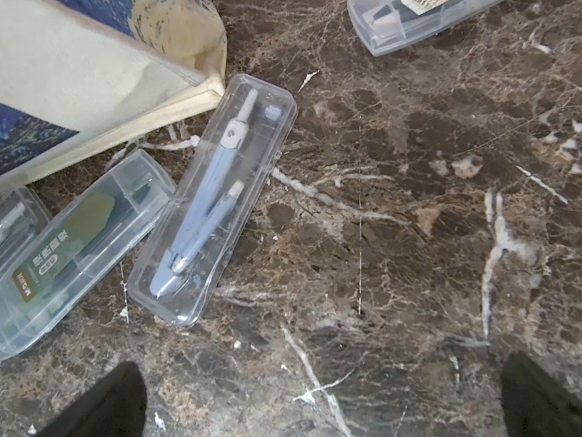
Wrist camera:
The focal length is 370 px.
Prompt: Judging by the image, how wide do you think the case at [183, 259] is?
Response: 4.8 cm

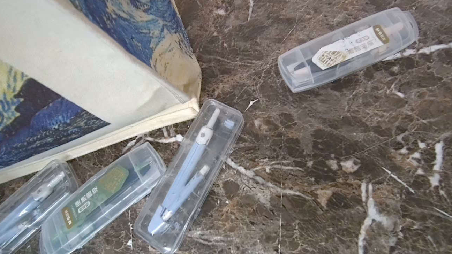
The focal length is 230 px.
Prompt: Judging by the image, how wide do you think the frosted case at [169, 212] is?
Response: 4.7 cm

